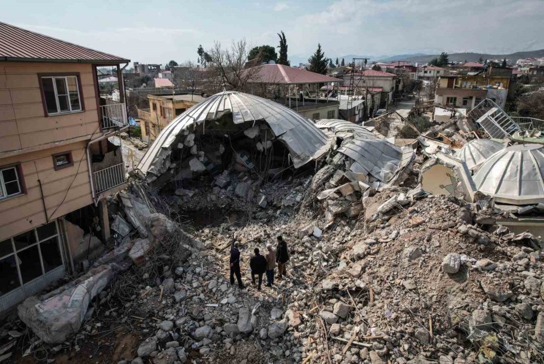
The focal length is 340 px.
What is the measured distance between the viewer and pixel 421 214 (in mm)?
10852

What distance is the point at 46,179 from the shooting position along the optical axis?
10.4m

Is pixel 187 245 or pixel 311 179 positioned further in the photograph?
pixel 311 179

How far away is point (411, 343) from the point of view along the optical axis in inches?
303

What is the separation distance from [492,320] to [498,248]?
7.35 ft

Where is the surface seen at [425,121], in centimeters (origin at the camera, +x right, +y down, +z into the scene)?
(1629, -640, 3659)

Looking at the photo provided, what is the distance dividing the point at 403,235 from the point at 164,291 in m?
7.46

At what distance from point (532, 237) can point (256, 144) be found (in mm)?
13162

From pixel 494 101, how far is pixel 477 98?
2.24 m

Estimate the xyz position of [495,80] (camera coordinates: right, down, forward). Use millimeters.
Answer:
(32957, -14940, 50781)

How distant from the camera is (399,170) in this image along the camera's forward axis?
15.5 meters

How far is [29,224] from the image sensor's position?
10.0 meters

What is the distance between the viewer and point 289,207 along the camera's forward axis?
15844 millimetres

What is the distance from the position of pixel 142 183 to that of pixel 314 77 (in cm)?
2144

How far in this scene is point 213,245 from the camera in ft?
45.0

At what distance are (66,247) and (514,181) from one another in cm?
1731

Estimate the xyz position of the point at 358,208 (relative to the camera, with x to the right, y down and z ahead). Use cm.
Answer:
(333, 102, 1330)

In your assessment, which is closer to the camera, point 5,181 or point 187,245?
point 5,181

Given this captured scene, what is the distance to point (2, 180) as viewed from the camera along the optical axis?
367 inches

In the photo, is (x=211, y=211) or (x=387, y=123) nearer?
(x=211, y=211)

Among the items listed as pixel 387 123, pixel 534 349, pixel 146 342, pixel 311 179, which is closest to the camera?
pixel 534 349

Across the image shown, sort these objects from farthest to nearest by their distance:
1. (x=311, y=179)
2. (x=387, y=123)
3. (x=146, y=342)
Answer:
1. (x=387, y=123)
2. (x=311, y=179)
3. (x=146, y=342)

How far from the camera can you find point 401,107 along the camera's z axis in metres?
61.4
